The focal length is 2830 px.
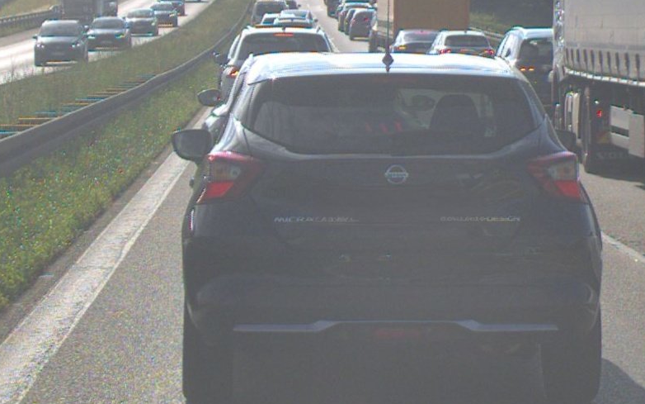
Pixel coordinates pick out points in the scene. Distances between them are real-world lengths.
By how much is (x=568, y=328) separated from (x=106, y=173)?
14.5 metres

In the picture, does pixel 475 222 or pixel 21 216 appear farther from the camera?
pixel 21 216

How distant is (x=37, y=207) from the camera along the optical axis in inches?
790

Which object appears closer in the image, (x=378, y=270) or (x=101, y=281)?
(x=378, y=270)

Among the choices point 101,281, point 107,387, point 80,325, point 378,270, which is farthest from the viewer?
point 101,281

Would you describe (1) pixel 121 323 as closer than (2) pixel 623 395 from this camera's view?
No

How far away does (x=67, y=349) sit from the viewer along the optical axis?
13816mm

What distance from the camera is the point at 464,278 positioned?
11104 mm

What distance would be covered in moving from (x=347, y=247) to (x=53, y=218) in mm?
8699

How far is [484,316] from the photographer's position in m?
11.1

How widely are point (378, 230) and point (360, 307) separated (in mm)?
314

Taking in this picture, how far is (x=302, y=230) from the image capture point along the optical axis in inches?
440

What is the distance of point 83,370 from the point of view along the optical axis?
43.0 ft

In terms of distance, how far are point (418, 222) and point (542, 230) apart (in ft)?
1.63

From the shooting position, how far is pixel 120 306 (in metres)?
16.2

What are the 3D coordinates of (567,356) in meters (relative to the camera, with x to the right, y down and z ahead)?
(1.00, 0.63, 11.62)

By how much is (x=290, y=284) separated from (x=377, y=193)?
1.64 ft

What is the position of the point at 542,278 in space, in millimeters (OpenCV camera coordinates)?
(868, 302, 11185)

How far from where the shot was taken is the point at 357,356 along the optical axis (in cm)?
1182

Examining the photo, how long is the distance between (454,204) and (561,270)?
1.67 feet

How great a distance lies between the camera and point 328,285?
1119 centimetres

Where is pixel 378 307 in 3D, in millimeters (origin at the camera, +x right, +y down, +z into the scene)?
(222, 412, 11104)

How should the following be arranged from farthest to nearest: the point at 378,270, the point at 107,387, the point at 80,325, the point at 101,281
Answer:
1. the point at 101,281
2. the point at 80,325
3. the point at 107,387
4. the point at 378,270
